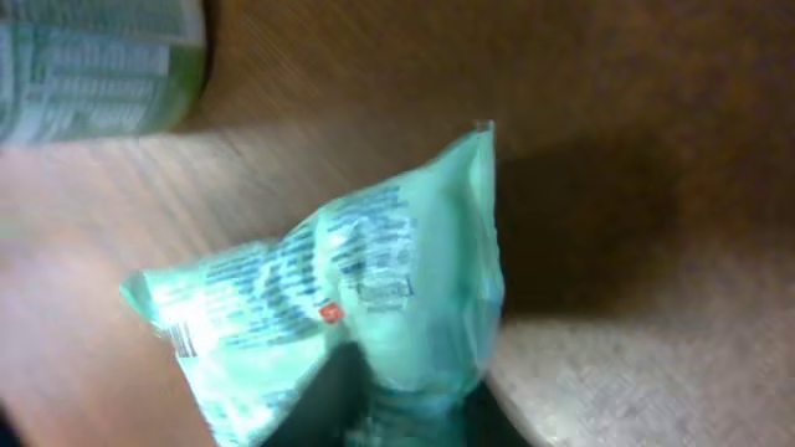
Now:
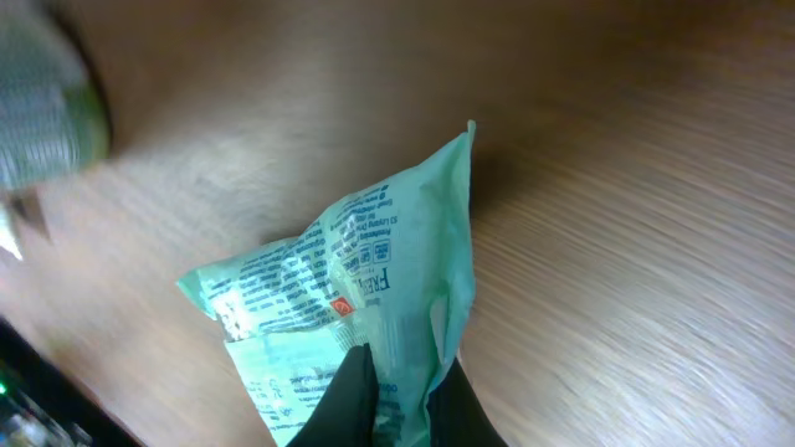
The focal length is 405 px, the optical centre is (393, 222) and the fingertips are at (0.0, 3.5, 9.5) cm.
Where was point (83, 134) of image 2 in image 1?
[168, 105]
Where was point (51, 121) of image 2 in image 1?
[142, 87]
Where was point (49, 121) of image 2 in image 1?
[140, 86]
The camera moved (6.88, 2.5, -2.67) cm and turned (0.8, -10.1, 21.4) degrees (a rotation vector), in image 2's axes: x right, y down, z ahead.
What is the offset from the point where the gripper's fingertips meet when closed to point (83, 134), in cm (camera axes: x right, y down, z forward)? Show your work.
Same point in image 1: (168, 105)
Lens distortion: small
Corrected for the turn = (168, 105) rotated by (-0.8, 10.1, -21.4) degrees = (230, 190)
Parallax in x = 230 - 83 = 147 px
Pixels from centre = 230 - 393 = -163 px
Depth = (focal length · move right - pixels from centre · move ahead) / parallax = (405 · 6.88 - (-163) · (-2.67)) / 147 = (2786.4 - 435.21) / 147 = 2351.19 / 147 = 16.0 cm
Right of the camera ≈ -12.4 cm
Down from the camera ≈ -3.5 cm
From the fingertips = (right, down, depth) - fingertips = (-12.4, -3.5, 16.0) - (0.0, 3.5, 9.5) = (-12.4, -7.0, 6.5) cm
Between the fingers? no
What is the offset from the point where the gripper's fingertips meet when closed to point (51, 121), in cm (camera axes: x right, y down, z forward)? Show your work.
Same point in image 1: (142, 87)
Lens distortion: small
Corrected for the turn = (142, 87) rotated by (-0.8, 10.1, -21.4) degrees = (204, 184)
Parallax in x = 204 - 51 = 153 px
Pixels from centre = 204 - 393 = -189 px
Depth = (focal length · move right - pixels from centre · move ahead) / parallax = (405 · 6.88 - (-189) · (-2.67)) / 153 = (2786.4 - 504.63) / 153 = 2281.77 / 153 = 14.9 cm
Right of the camera ≈ -12.8 cm
Down from the camera ≈ -3.8 cm
From the fingertips = (right, down, depth) - fingertips = (-12.8, -3.8, 14.9) - (0.0, 3.5, 9.5) = (-12.8, -7.3, 5.4) cm
Between the fingers? no
